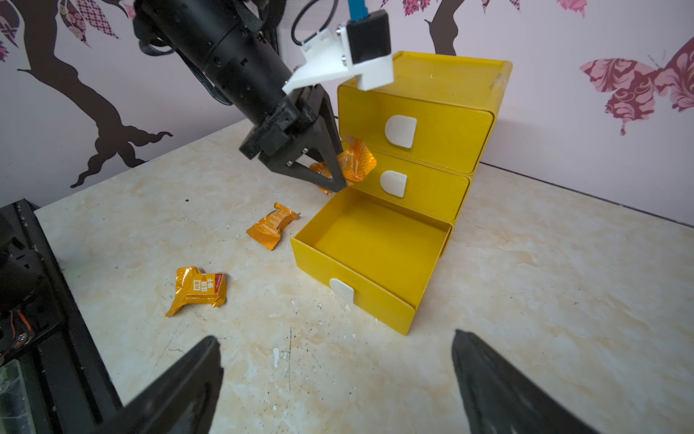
Prompt: How much further away from here is the bottom drawer at pixel (375, 244) than the white tab handle at pixel (401, 132)? No need to be exact. Reply in plain English.
Response: By about 117mm.

Prompt: For the log: distance between the white tab handle at pixel (401, 132) and the bottom drawer at pixel (375, 244)? No need to be exact. Reply in plain English.
Response: It comes to 186mm.

Prompt: What depth does the camera see the orange packet at pixel (359, 160) at? No need to be exact. Reply in plain English.
Response: Depth: 259mm.

